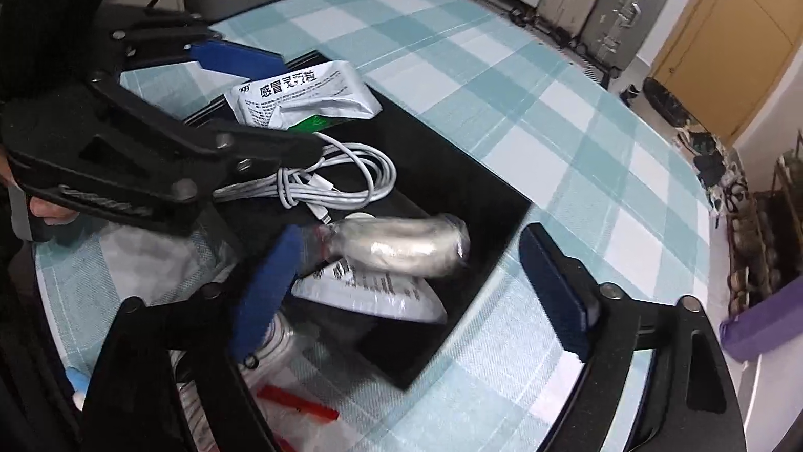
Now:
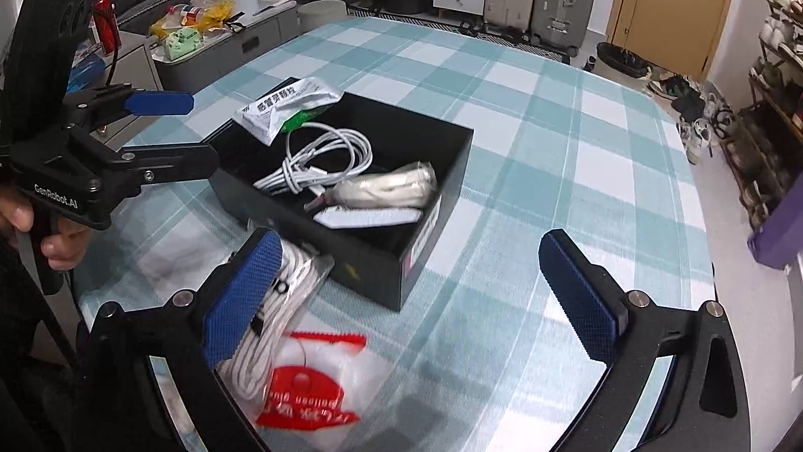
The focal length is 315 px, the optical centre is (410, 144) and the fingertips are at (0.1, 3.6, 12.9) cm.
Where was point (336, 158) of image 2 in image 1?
[348, 171]
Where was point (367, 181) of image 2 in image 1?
[383, 237]
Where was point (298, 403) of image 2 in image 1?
out of view
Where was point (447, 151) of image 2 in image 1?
[491, 213]
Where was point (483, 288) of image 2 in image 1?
[478, 372]
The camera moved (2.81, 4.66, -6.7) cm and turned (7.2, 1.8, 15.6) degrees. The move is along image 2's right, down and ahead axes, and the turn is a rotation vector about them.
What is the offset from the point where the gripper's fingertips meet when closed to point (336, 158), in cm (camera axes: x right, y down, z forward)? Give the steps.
In image 1: (348, 171)
Lens distortion: small
Corrected for the turn = (348, 171) rotated by (-7.2, -1.8, -15.6) degrees = (352, 229)
Parallax in y = 229 - 158 = 71 px
Pixels from centre = 229 - 144 = 85 px
Depth = (focal length * move down - pixels from centre * move ahead) / parallax = (315 * 4.66 - 85 * (-6.7)) / 71 = (1467.9 - (-569.5)) / 71 = 2037.4 / 71 = 28.7 cm
Right of the camera ~ -6.9 cm
Down from the camera ~ 1.3 cm
Offset = (right, down, depth) - fingertips = (-6.9, 1.3, 28.7) - (0.1, 3.6, 12.9) = (-7.0, -2.3, 15.8) cm
Would the fingertips close on that exact spot? no
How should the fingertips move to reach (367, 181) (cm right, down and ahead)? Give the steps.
In image 1: (383, 237)
Lens distortion: small
Corrected for the turn = (383, 237) rotated by (-7.2, -1.8, -15.6) degrees = (404, 287)
Parallax in y = 287 - 181 = 106 px
Pixels from centre = 287 - 144 = 143 px
Depth = (focal length * move down - pixels from centre * move ahead) / parallax = (315 * 4.66 - 143 * (-6.7)) / 106 = (1467.9 - (-958.1)) / 106 = 2426 / 106 = 22.9 cm
Right of the camera = (x - centre x) * depth / focal length = (367 - 410) * 22.9 / 315 = -3.1 cm
Down from the camera = (y - centre y) * depth / focal length = (181 - 144) * 22.9 / 315 = 2.7 cm
Offset = (right, down, depth) - fingertips = (-3.1, 2.7, 22.9) - (0.1, 3.6, 12.9) = (-3.2, -0.9, 10.0) cm
Would the fingertips close on that exact spot? no
